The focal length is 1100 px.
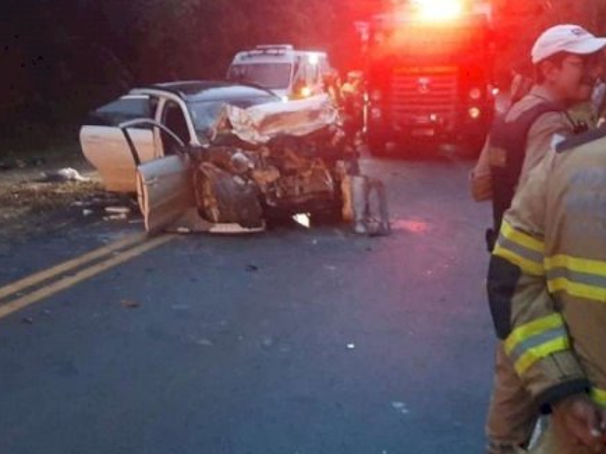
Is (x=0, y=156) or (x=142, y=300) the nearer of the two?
(x=142, y=300)

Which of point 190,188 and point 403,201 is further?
point 403,201

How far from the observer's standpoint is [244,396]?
596 cm

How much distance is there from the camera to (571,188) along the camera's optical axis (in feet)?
8.08

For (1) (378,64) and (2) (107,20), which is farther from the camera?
(2) (107,20)

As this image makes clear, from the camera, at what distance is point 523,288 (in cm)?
256

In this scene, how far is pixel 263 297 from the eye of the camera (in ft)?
27.9

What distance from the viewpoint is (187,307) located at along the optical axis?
26.8ft

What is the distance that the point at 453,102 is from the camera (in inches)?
790

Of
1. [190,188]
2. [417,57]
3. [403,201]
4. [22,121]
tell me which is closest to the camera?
[190,188]

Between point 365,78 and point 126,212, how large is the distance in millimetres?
9088

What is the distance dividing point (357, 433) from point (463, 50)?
614 inches

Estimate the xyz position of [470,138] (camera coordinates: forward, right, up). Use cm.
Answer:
(2051, 310, 165)

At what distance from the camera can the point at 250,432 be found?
5.38 m

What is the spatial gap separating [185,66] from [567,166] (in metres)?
31.8

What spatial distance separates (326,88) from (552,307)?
20.4m

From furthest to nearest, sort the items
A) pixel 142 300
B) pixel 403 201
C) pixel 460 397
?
1. pixel 403 201
2. pixel 142 300
3. pixel 460 397

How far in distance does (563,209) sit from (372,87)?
18457 millimetres

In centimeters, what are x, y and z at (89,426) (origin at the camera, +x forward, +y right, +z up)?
(542, -106, -99)

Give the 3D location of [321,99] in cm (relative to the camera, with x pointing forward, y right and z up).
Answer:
(1230, 20, 143)

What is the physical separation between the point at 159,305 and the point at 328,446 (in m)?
3.26

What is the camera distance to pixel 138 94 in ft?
45.3

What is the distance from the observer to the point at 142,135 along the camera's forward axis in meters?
13.4
